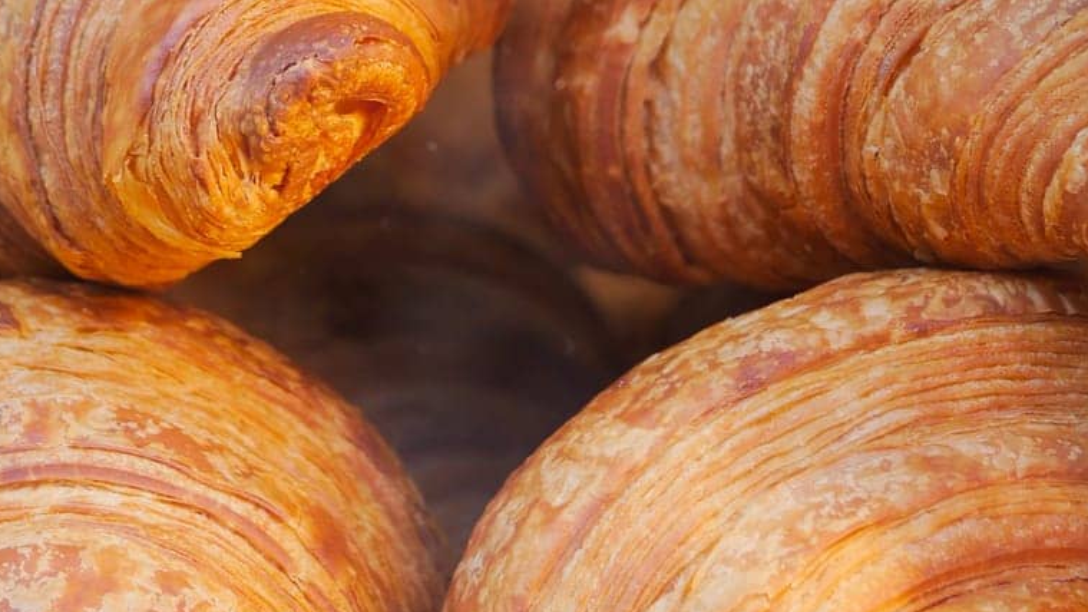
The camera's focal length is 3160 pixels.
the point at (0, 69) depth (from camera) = 40 cm
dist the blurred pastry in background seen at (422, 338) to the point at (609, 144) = 6 cm
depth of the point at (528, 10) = 43 cm
